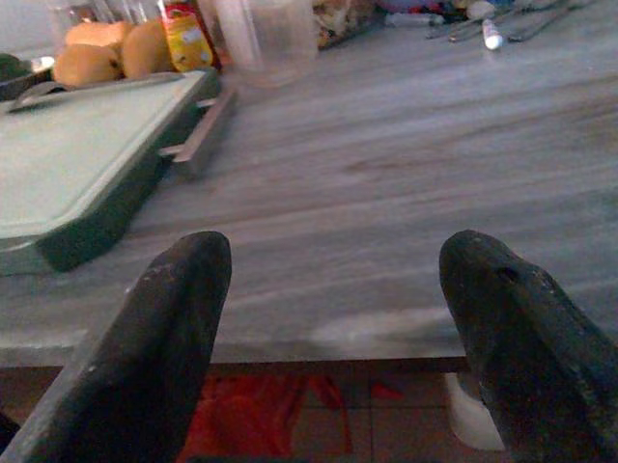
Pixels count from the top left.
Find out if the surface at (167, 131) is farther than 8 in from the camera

yes

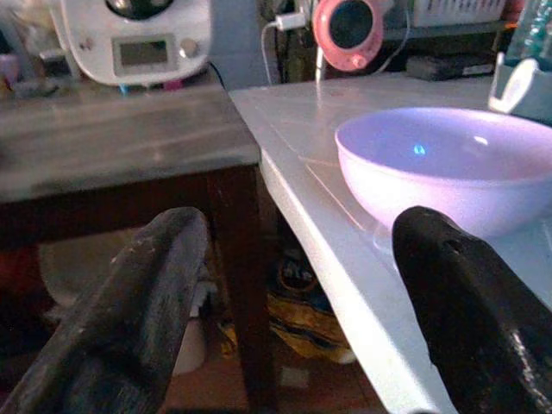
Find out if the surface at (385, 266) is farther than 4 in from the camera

yes

